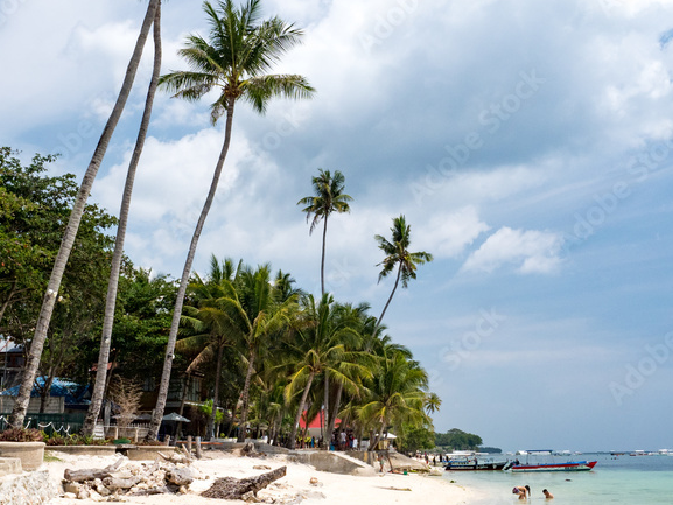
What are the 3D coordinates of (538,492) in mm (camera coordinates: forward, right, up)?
(36044, 9963, -11824)

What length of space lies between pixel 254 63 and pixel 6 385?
2887cm

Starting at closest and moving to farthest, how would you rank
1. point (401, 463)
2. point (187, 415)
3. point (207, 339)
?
point (207, 339), point (187, 415), point (401, 463)

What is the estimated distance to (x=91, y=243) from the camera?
87.3ft

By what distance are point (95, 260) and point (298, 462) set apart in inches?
559

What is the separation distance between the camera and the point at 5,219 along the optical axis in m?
24.7

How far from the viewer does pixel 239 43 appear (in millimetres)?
23535

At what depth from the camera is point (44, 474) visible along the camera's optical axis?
42.9ft

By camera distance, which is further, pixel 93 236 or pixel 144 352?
pixel 144 352

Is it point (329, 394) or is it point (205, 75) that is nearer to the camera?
point (205, 75)

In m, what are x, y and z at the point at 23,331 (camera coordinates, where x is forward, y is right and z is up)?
(28.21, -12.08, -3.04)

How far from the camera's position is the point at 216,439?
36595mm

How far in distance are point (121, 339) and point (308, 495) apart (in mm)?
19518

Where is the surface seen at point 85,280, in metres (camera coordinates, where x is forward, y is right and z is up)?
(26.66, -9.20, -1.01)

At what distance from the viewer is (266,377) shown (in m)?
38.9

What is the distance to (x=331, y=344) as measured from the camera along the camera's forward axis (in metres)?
38.7

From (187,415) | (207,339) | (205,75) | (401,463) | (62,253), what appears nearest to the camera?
(62,253)

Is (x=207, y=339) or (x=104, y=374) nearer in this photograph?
(x=104, y=374)

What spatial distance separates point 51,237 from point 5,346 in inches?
402

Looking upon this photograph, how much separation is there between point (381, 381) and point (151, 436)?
23809 millimetres

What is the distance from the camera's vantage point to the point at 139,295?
1517 inches

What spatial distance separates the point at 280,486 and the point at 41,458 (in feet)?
27.0

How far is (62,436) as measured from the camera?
65.1 feet
